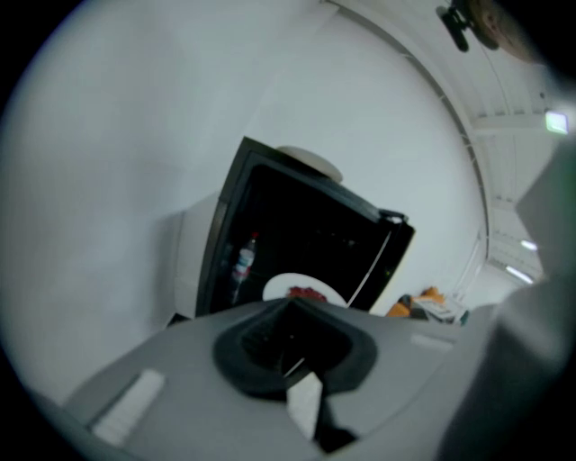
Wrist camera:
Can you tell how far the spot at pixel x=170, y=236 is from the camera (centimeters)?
About 48.2 centimeters.
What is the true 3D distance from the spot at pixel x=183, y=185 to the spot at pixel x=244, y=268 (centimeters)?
About 42.5 centimeters.
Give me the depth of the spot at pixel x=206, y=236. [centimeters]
About 58.3 centimeters.
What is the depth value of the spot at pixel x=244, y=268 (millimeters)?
About 516 millimeters.
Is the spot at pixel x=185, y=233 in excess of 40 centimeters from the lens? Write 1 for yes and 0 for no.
1
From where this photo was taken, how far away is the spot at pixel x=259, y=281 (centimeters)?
About 59.4 centimeters.
